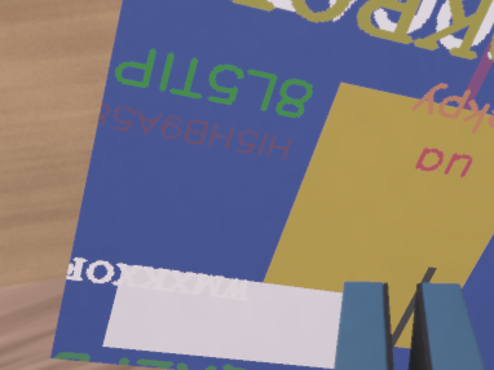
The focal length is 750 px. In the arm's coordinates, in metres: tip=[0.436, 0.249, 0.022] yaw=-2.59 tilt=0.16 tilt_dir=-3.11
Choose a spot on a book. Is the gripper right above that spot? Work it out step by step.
Book: pixel (410, 66)
Where the gripper would land: (352, 139)
Error right in the image ~ 0.010 m
Error up in the image ~ 0.016 m
Image right, in the arm's axes = (cos(yaw), sin(yaw)) = (cos(-2.59), sin(-2.59)) = (-0.852, -0.524)
Image up, in the arm's axes = (-sin(yaw), cos(yaw)) = (0.524, -0.852)
Move = error right * image right + error up * image up = 0.010 * (-0.852, -0.524) + 0.016 * (0.524, -0.852) = (0.000, -0.019) m
Target = tip + move = (0.436, 0.249) + (0.000, -0.019) = (0.436, 0.230) m
Distance to move = sqrt(0.000**2 + (-0.019)**2) = 0.019 m
Lined up (within 0.02 m)? 0.019 < 0.02, so yes
